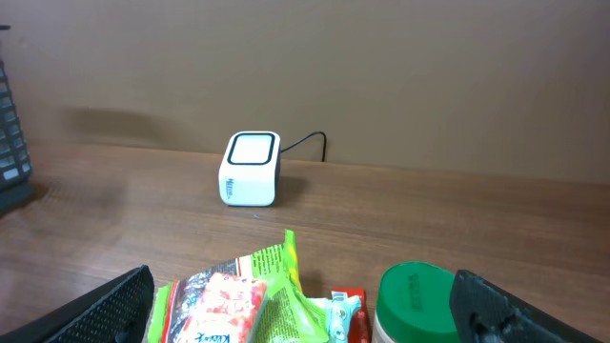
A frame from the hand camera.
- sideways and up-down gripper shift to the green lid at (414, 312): right: 0.076 m; down: 0.104 m
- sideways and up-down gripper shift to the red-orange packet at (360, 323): right: 0.052 m; down: 0.167 m
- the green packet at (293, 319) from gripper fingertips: 0.174 m
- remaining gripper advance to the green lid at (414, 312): 0.079 m
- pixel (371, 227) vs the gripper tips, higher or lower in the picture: higher
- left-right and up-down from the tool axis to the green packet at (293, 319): left: 0.008 m; down: 0.140 m
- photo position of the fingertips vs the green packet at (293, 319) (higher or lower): higher
